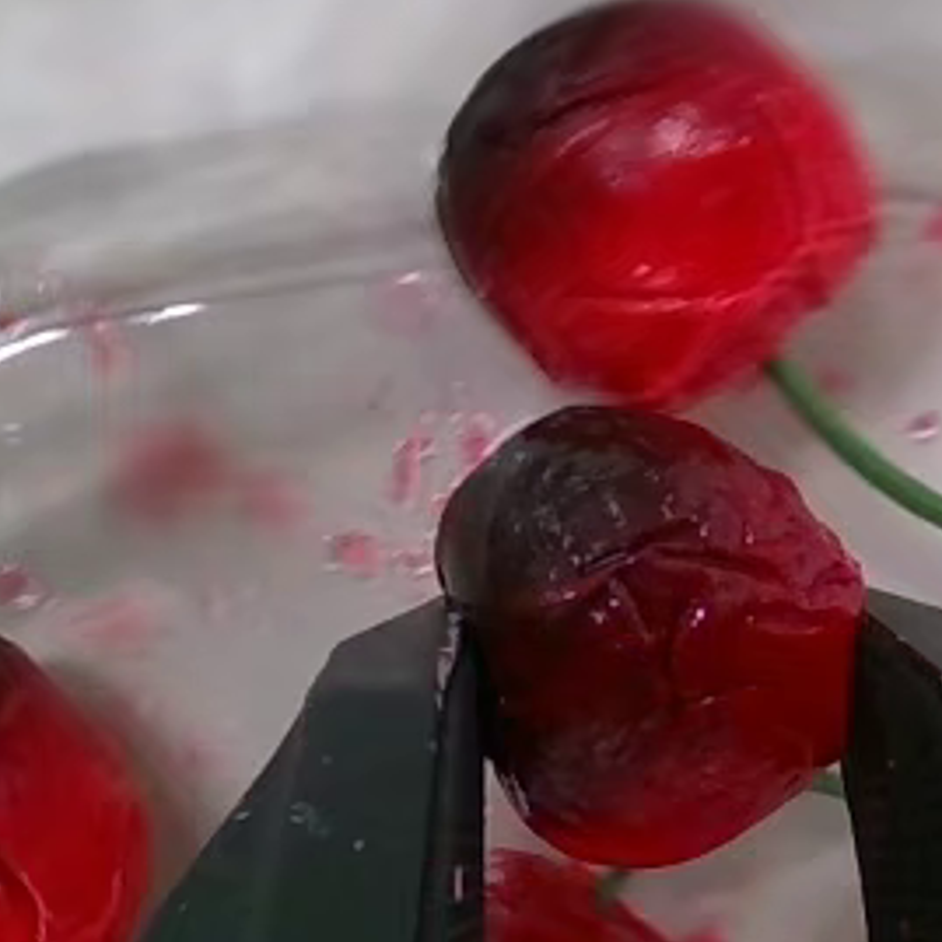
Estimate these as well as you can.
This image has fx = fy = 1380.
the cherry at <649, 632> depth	8.5 cm
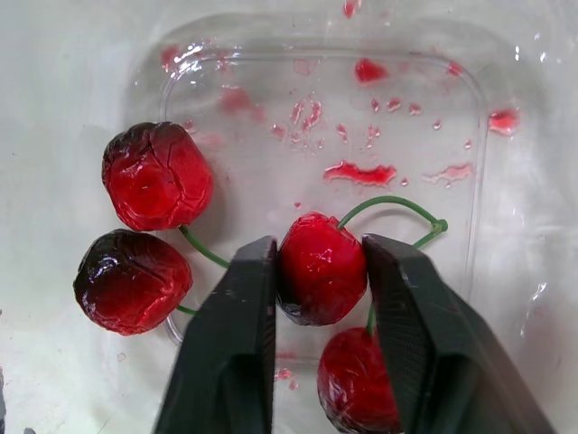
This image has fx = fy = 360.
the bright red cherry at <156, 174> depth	9.8 cm
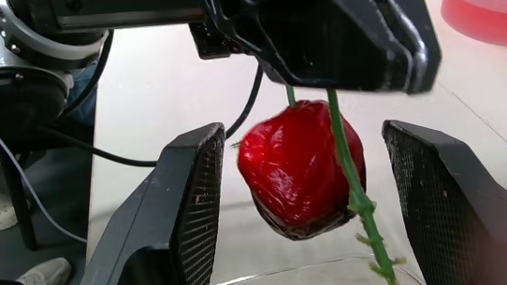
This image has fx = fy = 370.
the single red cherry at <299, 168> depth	7.9 cm
